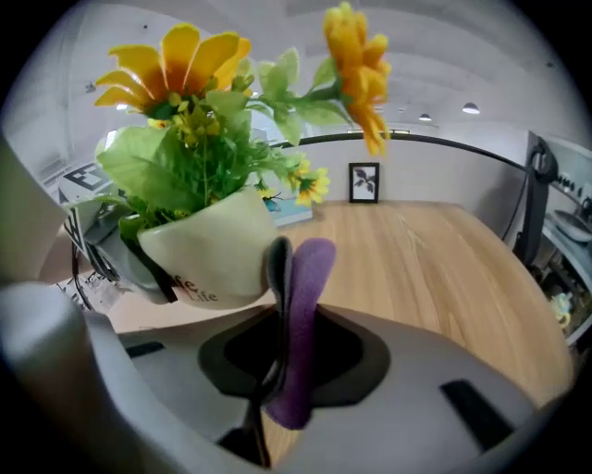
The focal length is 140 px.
Input: What's the distance from my viewpoint to the spot at pixel [409, 149]?
Output: Somewhere near 14.8 inches.
Input: From the camera, how far is the folded purple cloth @ [302, 324]?
Output: Roughly 3.1 inches from the viewpoint.
Input: How far from the camera would you say the spot at pixel [302, 346] is?
Output: It's roughly 3.2 inches from the lens.
Input: Between the spot at pixel [340, 244] and the spot at pixel [409, 149], how far is it?
Output: Looks like 17.9 inches.
